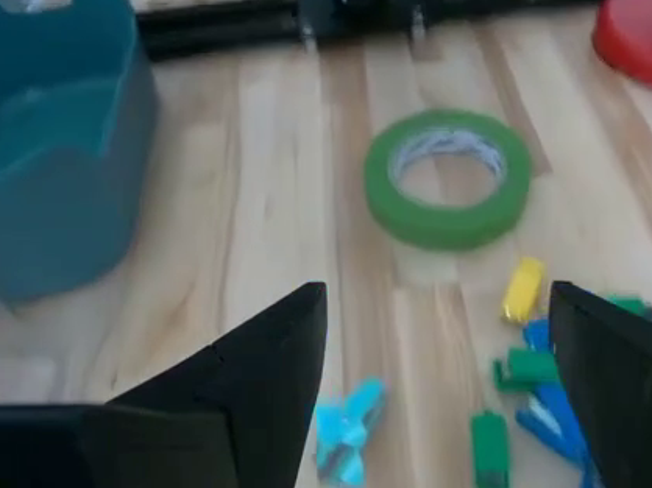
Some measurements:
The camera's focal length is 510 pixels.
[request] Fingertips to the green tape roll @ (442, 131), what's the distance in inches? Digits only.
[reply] 11.5
